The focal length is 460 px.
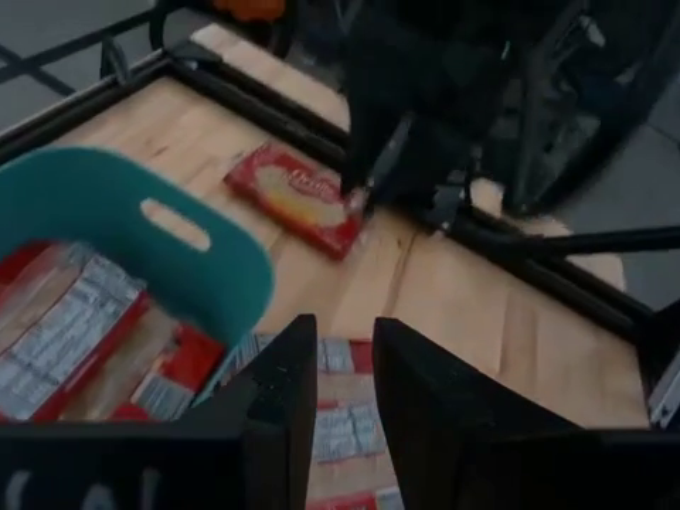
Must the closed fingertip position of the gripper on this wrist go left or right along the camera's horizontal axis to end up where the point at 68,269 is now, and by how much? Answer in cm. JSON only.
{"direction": "left", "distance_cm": 18.2}

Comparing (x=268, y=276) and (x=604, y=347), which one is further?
(x=604, y=347)

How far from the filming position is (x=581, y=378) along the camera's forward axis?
55.3cm

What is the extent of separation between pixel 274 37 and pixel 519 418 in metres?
2.779

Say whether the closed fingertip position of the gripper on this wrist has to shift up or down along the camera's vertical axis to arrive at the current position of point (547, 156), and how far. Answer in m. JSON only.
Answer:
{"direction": "up", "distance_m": 0.072}

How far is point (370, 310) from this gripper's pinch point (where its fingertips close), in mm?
377

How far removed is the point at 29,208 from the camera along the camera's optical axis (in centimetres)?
29.9

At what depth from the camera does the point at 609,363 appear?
59.5 centimetres

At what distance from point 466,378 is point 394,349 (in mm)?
16

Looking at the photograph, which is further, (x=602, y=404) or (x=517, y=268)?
(x=517, y=268)

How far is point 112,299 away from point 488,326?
1.352ft

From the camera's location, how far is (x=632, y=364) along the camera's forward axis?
0.612 meters

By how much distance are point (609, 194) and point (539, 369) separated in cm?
307.1

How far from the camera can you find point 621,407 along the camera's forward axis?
55.1 centimetres

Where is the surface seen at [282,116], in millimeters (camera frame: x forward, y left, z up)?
(625, 79, 189)

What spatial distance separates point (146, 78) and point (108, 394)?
431mm

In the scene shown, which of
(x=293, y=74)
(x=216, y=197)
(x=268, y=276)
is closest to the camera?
(x=268, y=276)

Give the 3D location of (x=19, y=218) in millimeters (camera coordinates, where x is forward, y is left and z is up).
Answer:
(294, 217, 25)

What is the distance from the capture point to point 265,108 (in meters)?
0.620

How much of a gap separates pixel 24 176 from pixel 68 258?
0.059m

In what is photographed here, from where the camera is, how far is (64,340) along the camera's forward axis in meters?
0.268

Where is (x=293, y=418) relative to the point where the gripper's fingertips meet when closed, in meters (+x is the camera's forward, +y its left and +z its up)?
(-0.048, 0.009, -0.002)

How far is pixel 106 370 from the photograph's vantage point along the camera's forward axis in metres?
0.286

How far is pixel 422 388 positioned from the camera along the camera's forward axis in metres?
0.074

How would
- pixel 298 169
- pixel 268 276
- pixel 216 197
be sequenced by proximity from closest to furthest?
pixel 268 276, pixel 216 197, pixel 298 169

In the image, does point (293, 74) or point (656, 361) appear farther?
point (293, 74)

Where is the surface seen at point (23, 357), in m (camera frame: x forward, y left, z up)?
(0.255, 0.186, -0.060)
